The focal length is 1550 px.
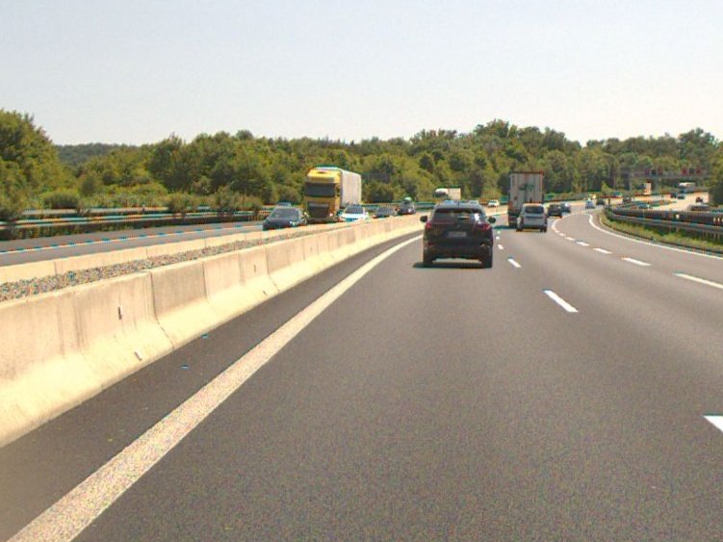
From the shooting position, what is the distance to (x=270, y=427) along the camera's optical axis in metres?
11.0

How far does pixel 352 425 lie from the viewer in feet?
36.5

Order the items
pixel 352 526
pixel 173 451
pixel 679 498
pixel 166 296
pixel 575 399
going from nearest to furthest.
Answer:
pixel 352 526 → pixel 679 498 → pixel 173 451 → pixel 575 399 → pixel 166 296

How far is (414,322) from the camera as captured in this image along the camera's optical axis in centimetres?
2080

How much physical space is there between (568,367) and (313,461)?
631 centimetres

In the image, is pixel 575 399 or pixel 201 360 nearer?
pixel 575 399

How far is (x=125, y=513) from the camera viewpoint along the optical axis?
7846mm

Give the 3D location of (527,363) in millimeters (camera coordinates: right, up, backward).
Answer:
(1663, -884, -15597)

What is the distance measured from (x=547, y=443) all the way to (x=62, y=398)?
3655mm

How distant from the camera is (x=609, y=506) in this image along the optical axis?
8.11 m

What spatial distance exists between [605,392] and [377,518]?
228 inches

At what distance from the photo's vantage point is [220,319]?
777 inches

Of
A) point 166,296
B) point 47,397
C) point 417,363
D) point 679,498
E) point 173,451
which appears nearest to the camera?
point 679,498

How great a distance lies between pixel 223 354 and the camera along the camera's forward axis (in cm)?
1636

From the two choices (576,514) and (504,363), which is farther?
(504,363)

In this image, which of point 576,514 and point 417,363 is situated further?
point 417,363

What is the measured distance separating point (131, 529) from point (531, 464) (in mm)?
2818

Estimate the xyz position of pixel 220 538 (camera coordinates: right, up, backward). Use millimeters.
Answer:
(-658, -1201, -7460)

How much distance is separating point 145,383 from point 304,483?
5.15 m

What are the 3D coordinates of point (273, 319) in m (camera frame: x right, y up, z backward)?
(-1.18, -0.62, -21.34)

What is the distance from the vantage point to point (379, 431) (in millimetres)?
10703

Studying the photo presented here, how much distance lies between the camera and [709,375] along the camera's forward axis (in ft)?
47.3

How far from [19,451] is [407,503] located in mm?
2860
